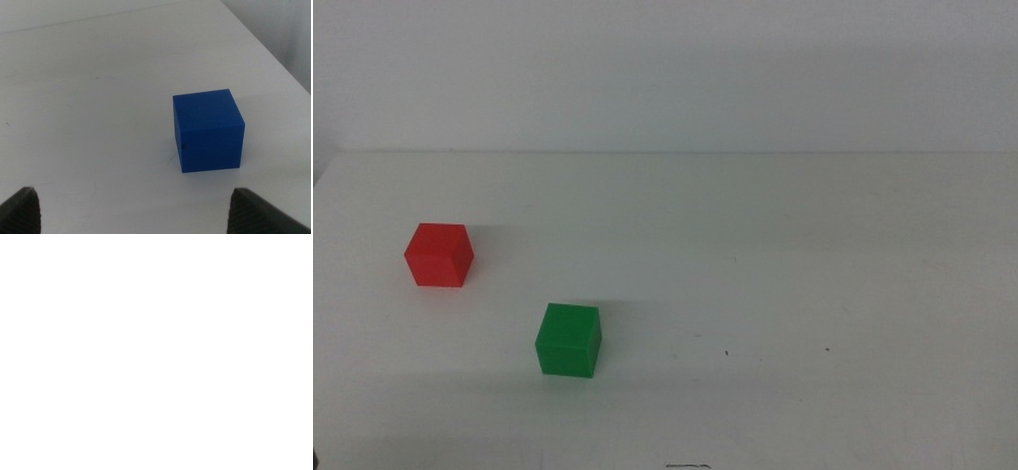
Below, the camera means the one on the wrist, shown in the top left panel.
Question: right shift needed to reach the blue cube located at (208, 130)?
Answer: Yep.

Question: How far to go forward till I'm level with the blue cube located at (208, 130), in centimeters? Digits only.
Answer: 13.0

